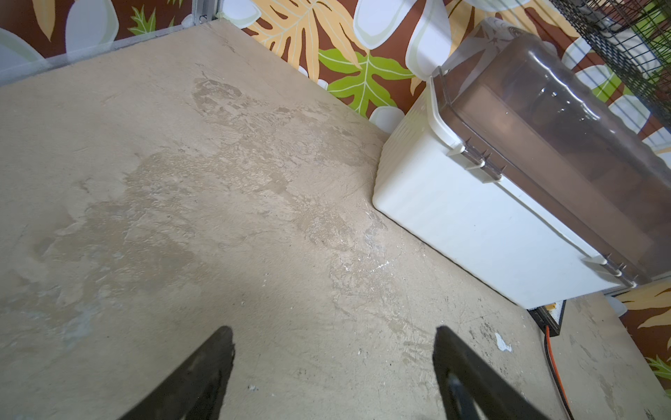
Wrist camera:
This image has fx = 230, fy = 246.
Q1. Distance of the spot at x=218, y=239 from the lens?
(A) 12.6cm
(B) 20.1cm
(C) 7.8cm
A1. B

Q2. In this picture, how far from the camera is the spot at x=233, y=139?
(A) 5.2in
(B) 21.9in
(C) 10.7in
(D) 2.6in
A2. C

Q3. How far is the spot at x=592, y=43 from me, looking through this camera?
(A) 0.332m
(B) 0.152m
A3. A

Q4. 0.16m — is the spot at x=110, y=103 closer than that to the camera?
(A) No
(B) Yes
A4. A

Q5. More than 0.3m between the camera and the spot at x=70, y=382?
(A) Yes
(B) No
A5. B

